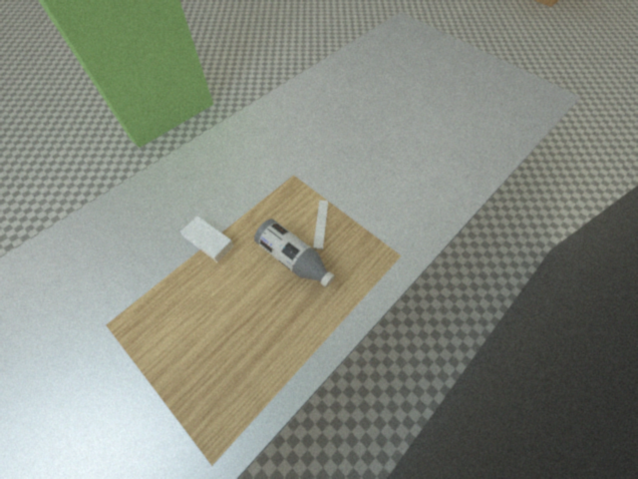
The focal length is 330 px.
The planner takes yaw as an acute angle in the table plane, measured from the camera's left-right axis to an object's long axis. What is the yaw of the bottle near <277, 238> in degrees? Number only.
40
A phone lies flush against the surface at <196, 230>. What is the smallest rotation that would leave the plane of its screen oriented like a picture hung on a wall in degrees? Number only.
90
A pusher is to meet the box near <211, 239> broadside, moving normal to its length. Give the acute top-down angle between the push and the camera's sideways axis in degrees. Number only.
54
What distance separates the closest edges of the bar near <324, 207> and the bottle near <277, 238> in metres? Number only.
0.019
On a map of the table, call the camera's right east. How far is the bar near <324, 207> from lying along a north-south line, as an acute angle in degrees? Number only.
6
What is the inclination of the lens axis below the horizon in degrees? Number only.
61
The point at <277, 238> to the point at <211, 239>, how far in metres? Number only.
0.154
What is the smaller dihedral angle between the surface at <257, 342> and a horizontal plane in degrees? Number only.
0
